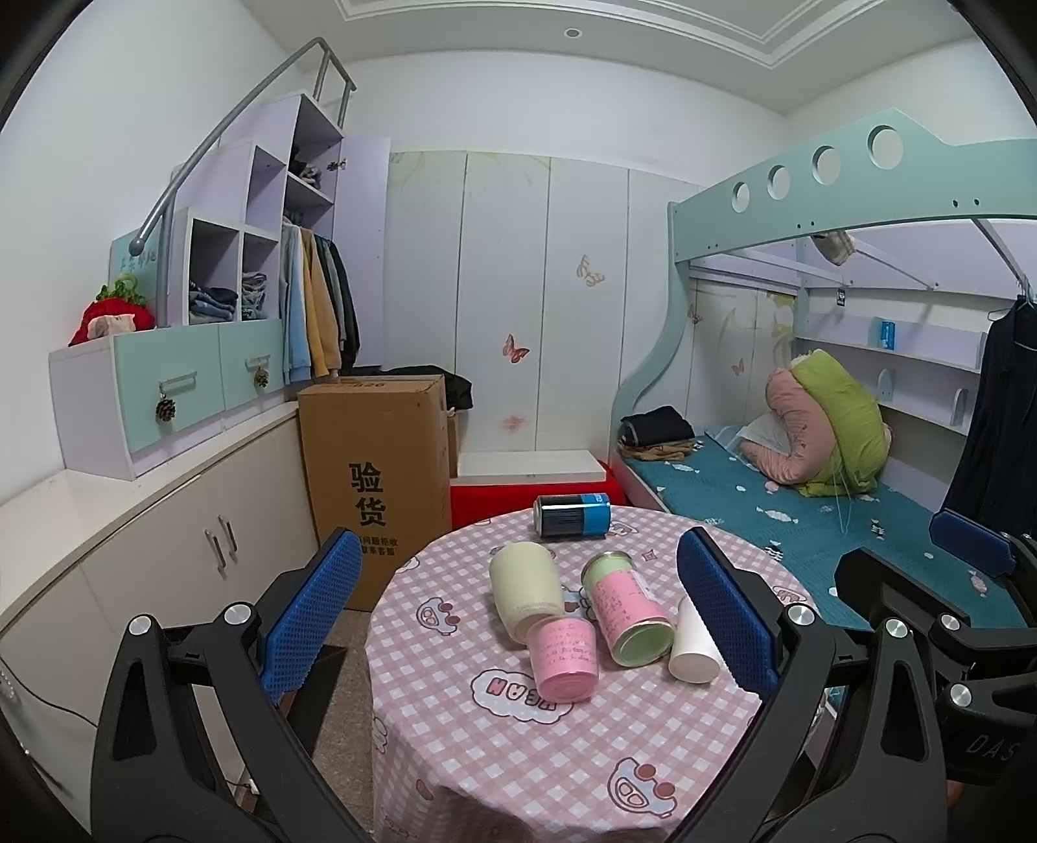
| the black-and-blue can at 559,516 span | 116 millimetres. |
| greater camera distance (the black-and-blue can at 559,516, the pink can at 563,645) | The black-and-blue can. |
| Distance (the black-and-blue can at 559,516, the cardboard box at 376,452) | 756 millimetres. |
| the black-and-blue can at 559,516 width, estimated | 65 millimetres. |
